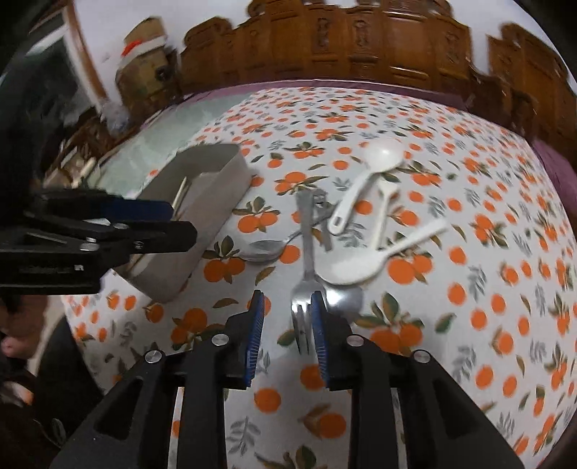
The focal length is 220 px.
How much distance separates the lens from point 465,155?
10.13 inches

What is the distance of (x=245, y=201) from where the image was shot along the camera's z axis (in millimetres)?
271

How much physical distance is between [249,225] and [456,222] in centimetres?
23.5

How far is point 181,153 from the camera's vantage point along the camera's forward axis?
0.961ft

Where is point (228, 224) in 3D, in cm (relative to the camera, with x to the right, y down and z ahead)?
(-6.8, -2.2, 25.2)

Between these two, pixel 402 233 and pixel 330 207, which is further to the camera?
pixel 330 207

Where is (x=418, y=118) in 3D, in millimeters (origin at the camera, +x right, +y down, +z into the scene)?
(271, -257, 344)

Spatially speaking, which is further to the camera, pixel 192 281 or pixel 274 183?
pixel 274 183

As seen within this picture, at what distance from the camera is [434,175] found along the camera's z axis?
9.47 inches

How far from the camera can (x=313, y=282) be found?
0.19 metres

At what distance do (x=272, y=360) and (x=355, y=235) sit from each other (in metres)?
0.14

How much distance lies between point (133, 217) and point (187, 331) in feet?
0.37

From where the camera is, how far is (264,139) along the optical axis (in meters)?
0.36

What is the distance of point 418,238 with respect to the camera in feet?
0.60

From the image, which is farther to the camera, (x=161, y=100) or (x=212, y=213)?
(x=161, y=100)

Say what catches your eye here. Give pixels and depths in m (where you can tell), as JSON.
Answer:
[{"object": "carved wooden furniture", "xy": [361, 43]}, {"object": "white spoons", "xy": [364, 177], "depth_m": 0.225}]

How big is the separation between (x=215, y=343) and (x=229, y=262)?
15.0 cm

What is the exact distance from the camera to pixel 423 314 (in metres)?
0.15
